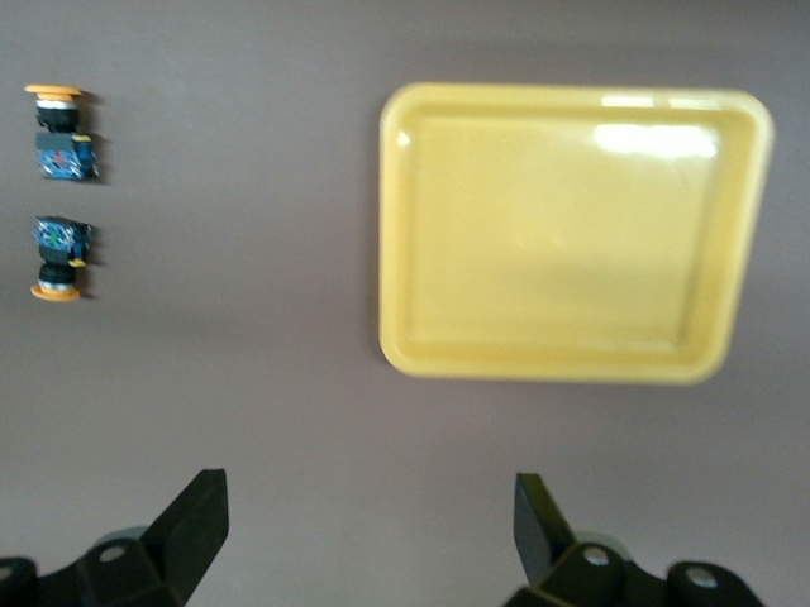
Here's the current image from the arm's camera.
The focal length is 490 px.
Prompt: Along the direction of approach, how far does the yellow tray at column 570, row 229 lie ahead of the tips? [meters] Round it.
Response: Approximately 0.32 m.

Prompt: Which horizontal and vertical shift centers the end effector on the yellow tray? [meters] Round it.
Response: Shift it 0.17 m right and 0.10 m up.

